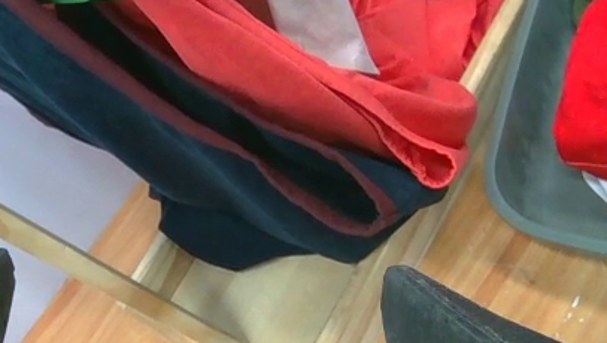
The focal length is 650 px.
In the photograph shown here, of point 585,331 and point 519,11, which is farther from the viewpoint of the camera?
point 519,11

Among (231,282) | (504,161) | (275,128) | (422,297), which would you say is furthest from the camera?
(231,282)

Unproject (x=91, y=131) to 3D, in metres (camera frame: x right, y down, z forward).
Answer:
(-0.120, -0.023, 0.352)

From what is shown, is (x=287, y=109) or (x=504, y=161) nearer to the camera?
(x=287, y=109)

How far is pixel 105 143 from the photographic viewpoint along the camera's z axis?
0.36m

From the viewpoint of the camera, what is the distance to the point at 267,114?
344 millimetres

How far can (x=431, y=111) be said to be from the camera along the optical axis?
1.348 feet

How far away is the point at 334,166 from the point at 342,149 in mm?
39

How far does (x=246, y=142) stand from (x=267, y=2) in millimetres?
76

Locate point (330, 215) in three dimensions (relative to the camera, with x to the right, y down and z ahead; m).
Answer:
(0.013, 0.024, 0.359)

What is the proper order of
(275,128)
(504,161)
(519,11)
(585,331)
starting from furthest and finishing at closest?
(519,11), (504,161), (585,331), (275,128)

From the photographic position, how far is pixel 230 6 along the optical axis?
0.971 feet

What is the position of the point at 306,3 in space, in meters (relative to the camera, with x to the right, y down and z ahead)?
(0.000, -0.089, 0.350)

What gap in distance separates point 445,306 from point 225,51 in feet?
0.67

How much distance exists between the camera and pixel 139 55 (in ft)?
1.04

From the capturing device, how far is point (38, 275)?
730 millimetres

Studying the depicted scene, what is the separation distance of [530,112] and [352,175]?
0.731ft

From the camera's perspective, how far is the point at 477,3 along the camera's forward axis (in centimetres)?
61.1

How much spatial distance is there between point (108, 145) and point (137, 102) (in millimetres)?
54

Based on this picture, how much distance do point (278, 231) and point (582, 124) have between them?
20.4 centimetres

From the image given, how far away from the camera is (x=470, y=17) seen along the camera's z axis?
23.71 inches

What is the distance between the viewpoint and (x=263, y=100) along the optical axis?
0.33 m
